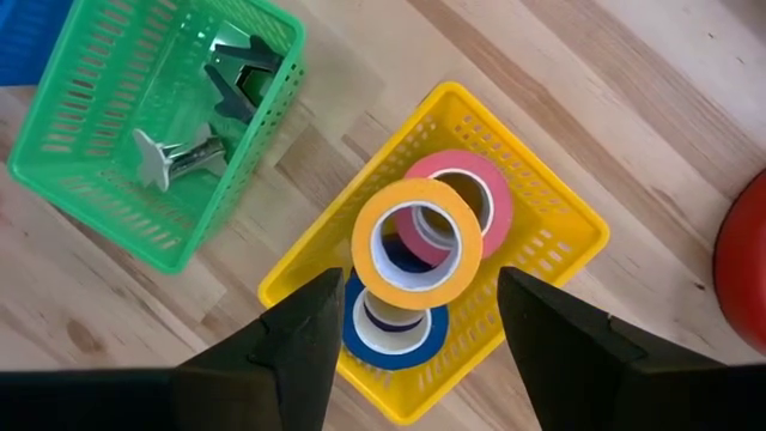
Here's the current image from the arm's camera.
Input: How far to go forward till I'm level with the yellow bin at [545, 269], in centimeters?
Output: 8.9 cm more.
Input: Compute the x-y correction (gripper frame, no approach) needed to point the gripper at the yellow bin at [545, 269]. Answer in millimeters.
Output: The gripper should go 72 mm to the right and 44 mm down.
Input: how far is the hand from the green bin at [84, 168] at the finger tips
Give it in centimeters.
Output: Roughly 24.8 cm.
